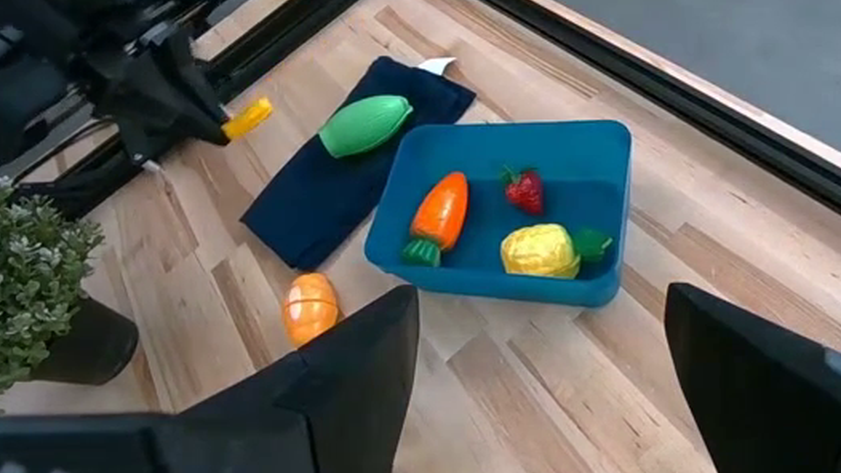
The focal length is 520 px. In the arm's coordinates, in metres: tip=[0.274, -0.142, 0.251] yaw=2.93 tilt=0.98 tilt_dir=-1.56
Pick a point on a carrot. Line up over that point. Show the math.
Carrot: at (437, 222)
Spot straight below the gripper: (650, 471)
Gap right in the image ≈ -0.135 m
Gap up in the image ≈ 0.180 m
Image right, in the arm's axes = (cos(yaw), sin(yaw)) = (cos(2.93), sin(2.93)) = (-0.978, 0.210)
Image up, in the arm's axes = (-sin(yaw), cos(yaw)) = (-0.210, -0.978)
Move = gap right × image right + gap up × image up = -0.135 × (-0.978, 0.210) + 0.180 × (-0.210, -0.978) = (0.094, -0.204) m
Goal = tip + move = (0.274, -0.142) + (0.094, -0.204) = (0.368, -0.346) m
Length of the move = √(0.094² + (-0.204)²) = 0.225 m
Already lined up (within 0.02 m)? 0.225 ≥ 0.02, so no
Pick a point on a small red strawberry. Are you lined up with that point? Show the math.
Small red strawberry: at (523, 190)
Spot straight below the gripper: (650, 471)
Gap right in the image ≈ -0.065 m
Gap up in the image ≈ 0.201 m
Image right, in the arm's axes = (cos(yaw), sin(yaw)) = (cos(2.93), sin(2.93)) = (-0.978, 0.210)
Image up, in the arm's axes = (-sin(yaw), cos(yaw)) = (-0.210, -0.978)
Move = gap right × image right + gap up × image up = -0.065 × (-0.978, 0.210) + 0.201 × (-0.210, -0.978) = (0.021, -0.210) m
Goal = tip + move = (0.274, -0.142) + (0.021, -0.210) = (0.295, -0.352) m
Length of the move = √(0.021² + (-0.210)²) = 0.211 m
Lined up (within 0.02 m)? 0.211 ≥ 0.02, so no
